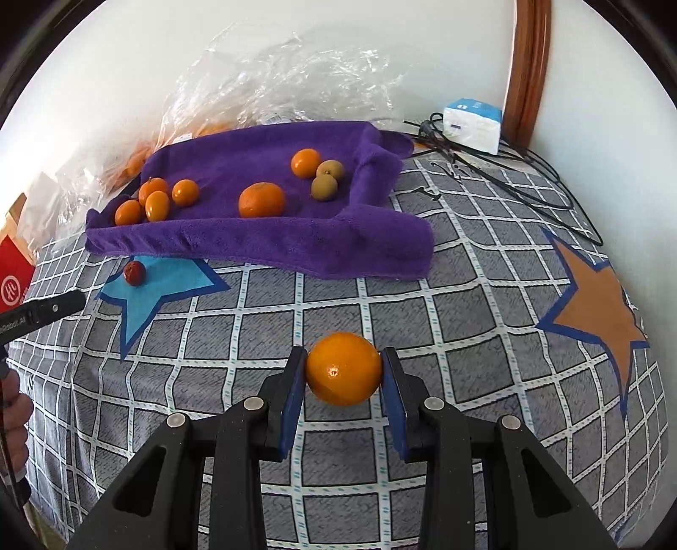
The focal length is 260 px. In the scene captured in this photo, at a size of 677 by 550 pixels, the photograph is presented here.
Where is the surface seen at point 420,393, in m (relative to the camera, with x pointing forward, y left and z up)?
(0.082, -0.027, -0.036)

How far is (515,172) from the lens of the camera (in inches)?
10.95

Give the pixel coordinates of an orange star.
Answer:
(601, 313)

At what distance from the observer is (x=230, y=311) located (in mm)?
172

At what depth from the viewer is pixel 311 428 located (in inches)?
4.96

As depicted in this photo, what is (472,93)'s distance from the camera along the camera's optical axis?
1.195 feet

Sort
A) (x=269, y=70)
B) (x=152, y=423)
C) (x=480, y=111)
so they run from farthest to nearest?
(x=269, y=70) > (x=480, y=111) > (x=152, y=423)

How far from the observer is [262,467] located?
0.110 metres

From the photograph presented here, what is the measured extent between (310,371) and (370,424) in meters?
0.052

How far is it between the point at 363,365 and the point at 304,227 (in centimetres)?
10.2

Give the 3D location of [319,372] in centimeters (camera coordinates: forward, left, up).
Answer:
(10.1, 1.0, -3.3)

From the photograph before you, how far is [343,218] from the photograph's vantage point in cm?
16.4

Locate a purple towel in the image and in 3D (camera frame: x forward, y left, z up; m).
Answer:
(271,237), at (0.175, 0.050, 0.036)

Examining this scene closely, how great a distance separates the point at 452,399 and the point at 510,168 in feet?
1.086

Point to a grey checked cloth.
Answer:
(339, 296)

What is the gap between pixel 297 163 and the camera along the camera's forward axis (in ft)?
0.787

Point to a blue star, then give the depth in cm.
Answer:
(169,284), 18.9 cm

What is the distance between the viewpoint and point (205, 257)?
0.653ft

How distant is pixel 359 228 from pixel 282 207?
82 mm

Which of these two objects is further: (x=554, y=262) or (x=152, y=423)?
(x=554, y=262)

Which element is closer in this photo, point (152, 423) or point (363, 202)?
point (152, 423)
